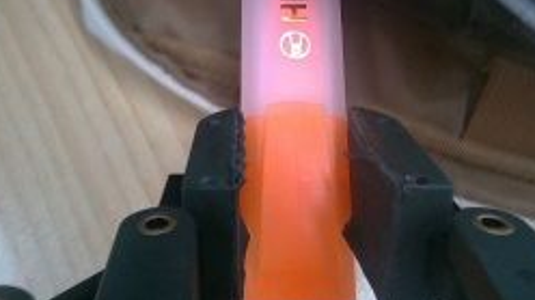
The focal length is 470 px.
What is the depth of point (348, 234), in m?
0.085
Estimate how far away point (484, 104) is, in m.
0.127
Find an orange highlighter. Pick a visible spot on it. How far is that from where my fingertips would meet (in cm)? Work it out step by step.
Where the fingertips would meet: at (290, 147), depth ≈ 11.2 cm
Orange highlighter: at (294, 121), depth ≈ 8.8 cm
Forward = object depth - fingertip depth = 8.8 - 11.2 = -2.4 cm
Right of the fingertips ≈ -0.1 cm
Down from the fingertips ≈ -0.6 cm
Straight-line distance = √(forward² + right² + down²) = √((-2.4)² + (-0.1)² + (-0.6)²) = 2.5 cm
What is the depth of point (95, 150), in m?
0.135
